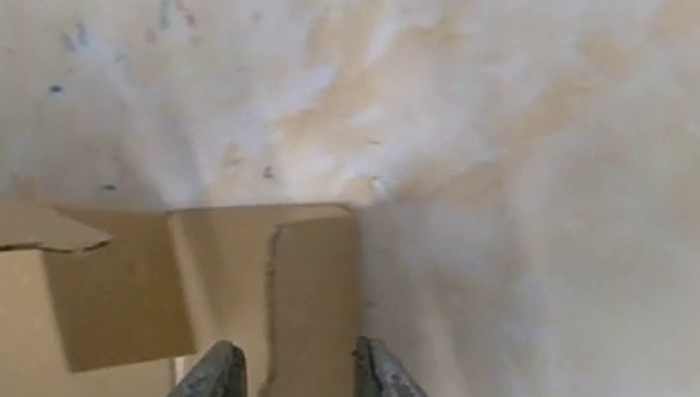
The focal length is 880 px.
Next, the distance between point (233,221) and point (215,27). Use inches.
2.0 inches

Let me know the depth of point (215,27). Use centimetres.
22.4 centimetres

